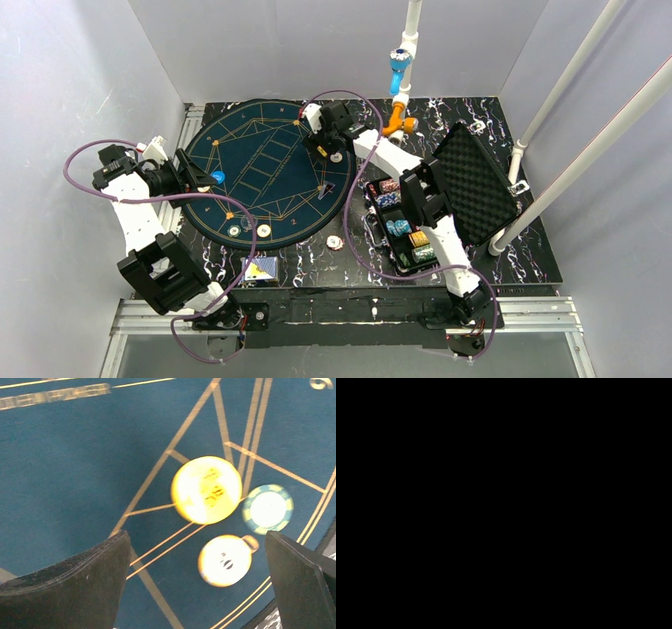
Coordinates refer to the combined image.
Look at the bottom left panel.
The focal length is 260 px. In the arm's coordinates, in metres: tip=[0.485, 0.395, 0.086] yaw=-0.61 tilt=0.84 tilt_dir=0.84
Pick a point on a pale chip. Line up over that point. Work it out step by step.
Pale chip: at (225, 560)
Going straight down, the gripper lands at: (189, 524)
Offset right in the picture ≈ 0.029 m
Offset up in the picture ≈ -0.030 m
Picture right, in the arm's axes = (cos(yaw), sin(yaw)) = (cos(-0.61), sin(-0.61)) = (0.820, -0.573)
Picture up, in the arm's axes = (-sin(yaw), cos(yaw)) = (0.573, 0.820)
Move = offset right × picture right + offset up × picture up = 0.029 × (0.820, -0.573) + (-0.030) × (0.573, 0.820) = (0.007, -0.041) m
Goal = tip + move = (0.485, 0.395) + (0.007, -0.041) = (0.492, 0.354) m
Distance to move = √(0.007² + (-0.041)²) = 0.042 m
Lined up to begin with (within 0.02 m)? 0.042 ≥ 0.02, so no
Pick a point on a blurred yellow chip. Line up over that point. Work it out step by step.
Blurred yellow chip: at (206, 490)
Going straight down, the gripper lands at: (189, 524)
Offset right in the picture ≈ 0.012 m
Offset up in the picture ≈ 0.027 m
Picture right, in the arm's axes = (cos(yaw), sin(yaw)) = (cos(-0.61), sin(-0.61)) = (0.820, -0.573)
Picture up, in the arm's axes = (-sin(yaw), cos(yaw)) = (0.573, 0.820)
Move = offset right × picture right + offset up × picture up = 0.012 × (0.820, -0.573) + 0.027 × (0.573, 0.820) = (0.025, 0.015) m
Goal = tip + move = (0.485, 0.395) + (0.025, 0.015) = (0.510, 0.410) m
Distance to move = √(0.025² + 0.015²) = 0.029 m
Lined up to begin with (within 0.02 m)? 0.029 ≥ 0.02, so no
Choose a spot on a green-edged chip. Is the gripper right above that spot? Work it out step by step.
Green-edged chip: at (267, 509)
Going straight down, the gripper lands at: (189, 524)
Offset right in the picture ≈ 0.062 m
Offset up in the picture ≈ 0.012 m
Picture right, in the arm's axes = (cos(yaw), sin(yaw)) = (cos(-0.61), sin(-0.61)) = (0.820, -0.573)
Picture up, in the arm's axes = (-sin(yaw), cos(yaw)) = (0.573, 0.820)
Move = offset right × picture right + offset up × picture up = 0.062 × (0.820, -0.573) + 0.012 × (0.573, 0.820) = (0.058, -0.026) m
Goal = tip + move = (0.485, 0.395) + (0.058, -0.026) = (0.543, 0.369) m
Distance to move = √(0.058² + (-0.026)²) = 0.064 m
Lined up (within 0.02 m)? 0.064 ≥ 0.02, so no
